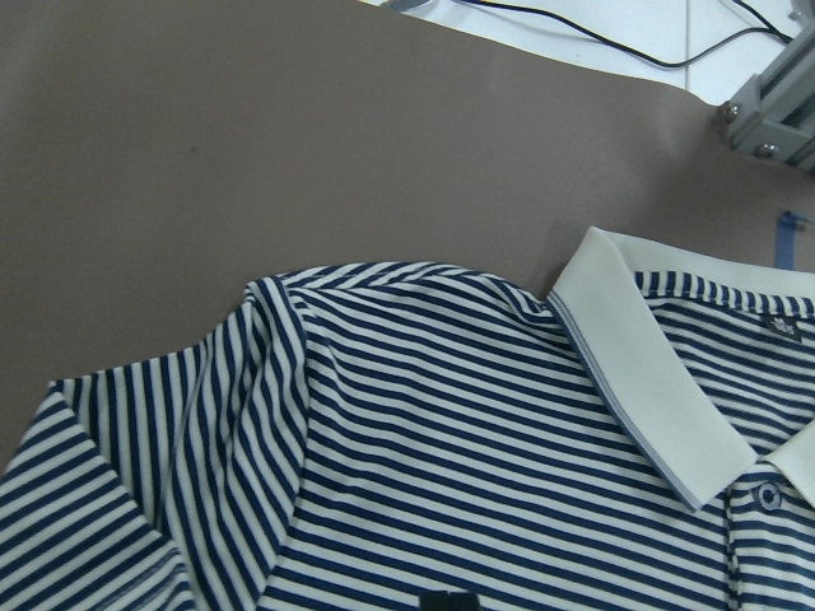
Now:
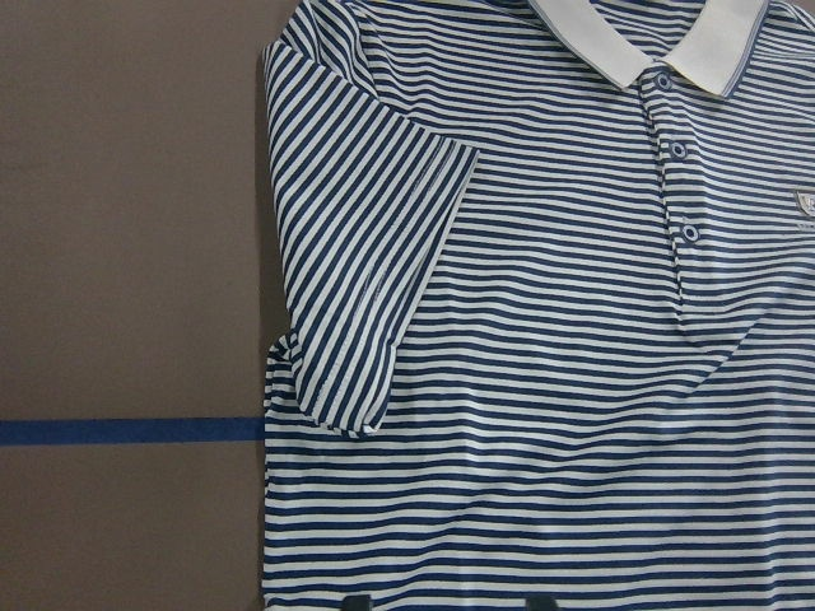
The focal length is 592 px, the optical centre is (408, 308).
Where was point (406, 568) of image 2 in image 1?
out of view
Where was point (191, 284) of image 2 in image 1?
out of view
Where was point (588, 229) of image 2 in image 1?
out of view
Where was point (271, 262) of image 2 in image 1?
out of view
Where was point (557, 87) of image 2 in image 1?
[593, 476]
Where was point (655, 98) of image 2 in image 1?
[749, 527]
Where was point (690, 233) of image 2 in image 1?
out of view
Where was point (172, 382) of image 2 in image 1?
out of view
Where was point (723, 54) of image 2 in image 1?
out of view
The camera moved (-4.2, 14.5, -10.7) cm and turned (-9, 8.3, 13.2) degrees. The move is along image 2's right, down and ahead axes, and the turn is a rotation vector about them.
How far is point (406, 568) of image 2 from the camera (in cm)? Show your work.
In image 1: out of view, so can't triangulate
Depth by eye ≈ 25.1 cm
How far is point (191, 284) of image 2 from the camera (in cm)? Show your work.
In image 1: out of view, so can't triangulate
Depth by eye ≈ 27.0 cm
